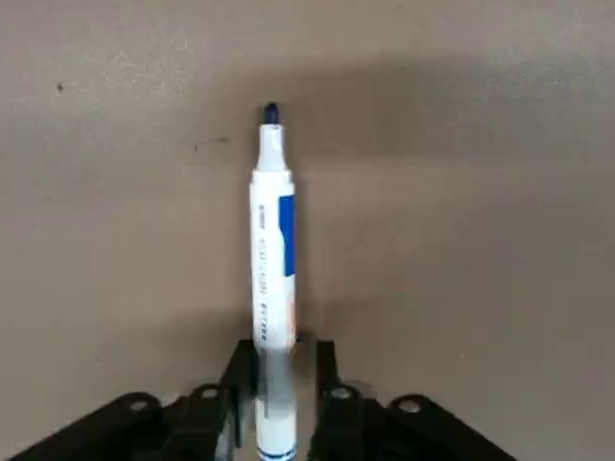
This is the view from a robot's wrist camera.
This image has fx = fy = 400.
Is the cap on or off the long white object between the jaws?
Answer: Off
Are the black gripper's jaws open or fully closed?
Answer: Partly open
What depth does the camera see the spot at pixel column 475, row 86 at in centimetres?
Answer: Around 13.4 cm
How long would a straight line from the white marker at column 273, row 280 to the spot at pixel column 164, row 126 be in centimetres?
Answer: Around 6.5 cm
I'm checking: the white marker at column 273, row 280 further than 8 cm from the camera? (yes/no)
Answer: Yes
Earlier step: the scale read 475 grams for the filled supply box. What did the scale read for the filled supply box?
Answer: 475 grams
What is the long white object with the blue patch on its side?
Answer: A marker
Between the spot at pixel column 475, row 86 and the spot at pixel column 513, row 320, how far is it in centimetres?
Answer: Around 9.3 cm
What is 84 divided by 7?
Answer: 12
